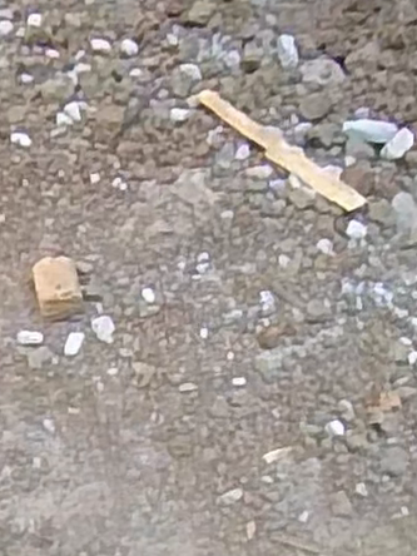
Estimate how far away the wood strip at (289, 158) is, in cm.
82.3
